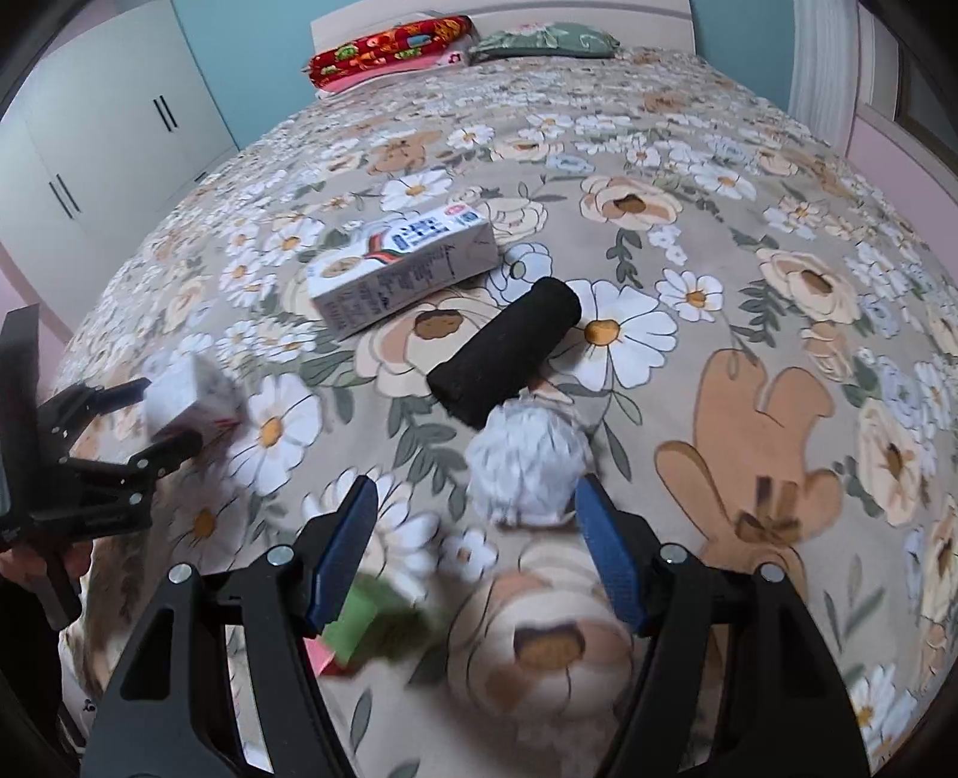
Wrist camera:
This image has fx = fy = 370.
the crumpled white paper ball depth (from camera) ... 11.8cm.
